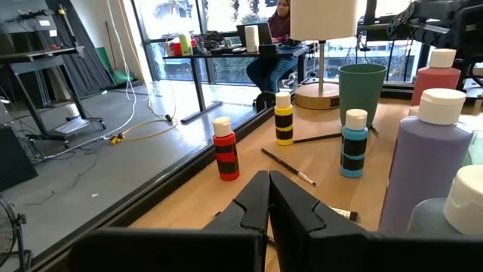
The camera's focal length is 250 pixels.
If the camera faces along -z, as in OpenGL, which would have the smaller z coordinate, the white cap near (441, 103) or the yellow bottle near (284, 117)?
the yellow bottle
Suppose this photo were printed on window glass so it reads correctly from indoors. Seen from outdoors, is the yellow bottle near (284, 117) to the right or left of the white cap near (441, 103)?
right
Would tapping the white cap near (441, 103) from the left move it closer to the middle of the image?
no
